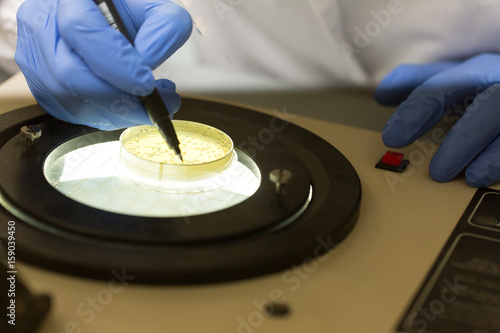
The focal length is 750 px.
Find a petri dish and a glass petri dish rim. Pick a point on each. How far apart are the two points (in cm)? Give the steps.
Petri dish: pixel (167, 164), depth ≈ 54.1 cm
Glass petri dish rim: pixel (183, 164), depth ≈ 54.1 cm
Gap in the image plane ≈ 1.2 cm
Depth gap = 54.1 − 54.1 = 0.0 cm
Straight-line distance = √(gap in the image plane² + depth gap²) = √(1.2² + 0.0²) = 1.2 cm
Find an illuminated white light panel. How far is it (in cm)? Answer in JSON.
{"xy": [136, 197], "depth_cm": 53.6}
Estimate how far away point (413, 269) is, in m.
0.498
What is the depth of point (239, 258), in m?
0.470
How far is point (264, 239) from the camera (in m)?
0.488
